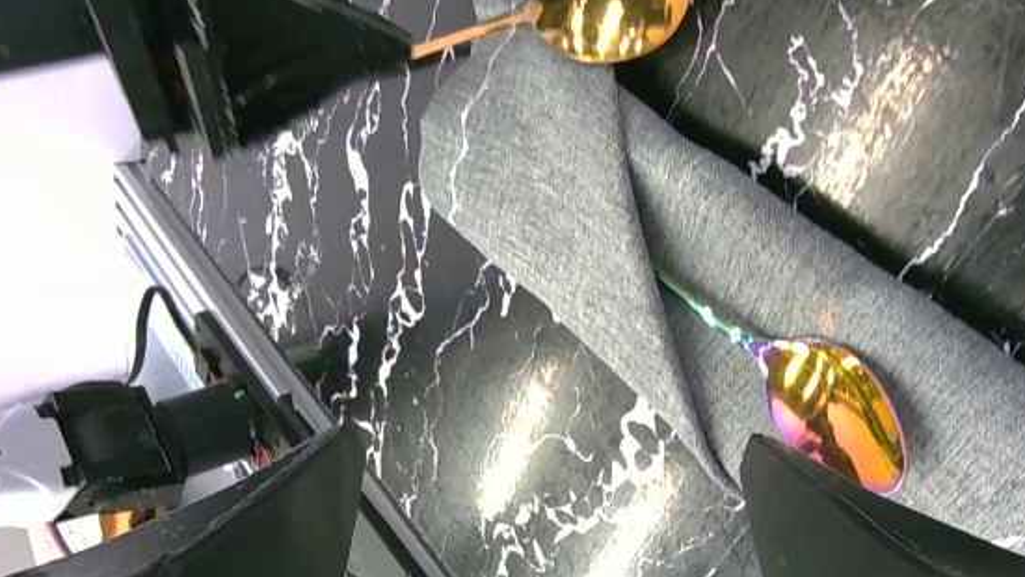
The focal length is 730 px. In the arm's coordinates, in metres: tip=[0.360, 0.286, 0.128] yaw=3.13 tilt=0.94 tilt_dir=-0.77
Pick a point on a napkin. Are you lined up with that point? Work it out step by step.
Napkin: at (568, 183)
Spot straight below the gripper: (779, 347)
Error right in the picture ~ -0.080 m
Error up in the picture ~ 0.045 m
Picture right, in the arm's axes = (cos(yaw), sin(yaw)) = (cos(3.13), sin(3.13)) = (-1.000, 0.012)
Picture up, in the arm's axes = (-sin(yaw), cos(yaw)) = (-0.012, -1.000)
Move = error right * picture right + error up * picture up = -0.080 * (-1.000, 0.012) + 0.045 * (-0.012, -1.000) = (0.079, -0.046) m
Goal = tip + move = (0.360, 0.286) + (0.079, -0.046) = (0.439, 0.240) m
Distance to move = sqrt(0.079**2 + (-0.046)**2) = 0.091 m
Lined up (within 0.02 m)? 0.091 >= 0.02, so no
